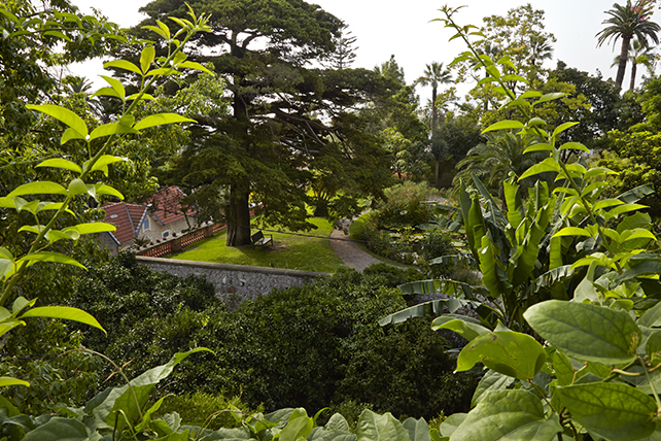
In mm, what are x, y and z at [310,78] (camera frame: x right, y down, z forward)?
(-557, -4057, 10914)

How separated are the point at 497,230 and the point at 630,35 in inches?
1026

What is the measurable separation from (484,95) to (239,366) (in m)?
13.1

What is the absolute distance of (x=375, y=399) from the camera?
527 cm

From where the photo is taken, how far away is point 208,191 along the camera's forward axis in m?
9.92

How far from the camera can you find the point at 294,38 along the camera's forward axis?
1093cm

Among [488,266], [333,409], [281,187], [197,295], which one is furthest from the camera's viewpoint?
[281,187]

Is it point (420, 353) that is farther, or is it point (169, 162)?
point (169, 162)

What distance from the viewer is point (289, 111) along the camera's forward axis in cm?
1225

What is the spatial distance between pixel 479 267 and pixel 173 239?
36.5 feet

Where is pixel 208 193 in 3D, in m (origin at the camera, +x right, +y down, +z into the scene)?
(-3.10, -0.70, 9.90)

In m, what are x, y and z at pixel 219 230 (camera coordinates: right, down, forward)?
(-4.41, 0.39, 15.52)

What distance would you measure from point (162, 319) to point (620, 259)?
667 centimetres

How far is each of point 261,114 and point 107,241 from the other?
19.4 feet

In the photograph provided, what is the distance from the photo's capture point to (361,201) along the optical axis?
16850 mm

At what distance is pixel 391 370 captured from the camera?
5.46 meters

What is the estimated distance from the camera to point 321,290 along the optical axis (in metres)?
7.09

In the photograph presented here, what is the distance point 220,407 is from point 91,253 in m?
2.00

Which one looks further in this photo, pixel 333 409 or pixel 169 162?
pixel 169 162

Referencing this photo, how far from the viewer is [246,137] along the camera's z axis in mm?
11170

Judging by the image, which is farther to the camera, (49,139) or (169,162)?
(169,162)

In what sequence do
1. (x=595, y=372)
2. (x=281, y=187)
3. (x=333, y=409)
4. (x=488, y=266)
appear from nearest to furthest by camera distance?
(x=595, y=372)
(x=488, y=266)
(x=333, y=409)
(x=281, y=187)

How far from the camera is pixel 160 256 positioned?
11565 mm
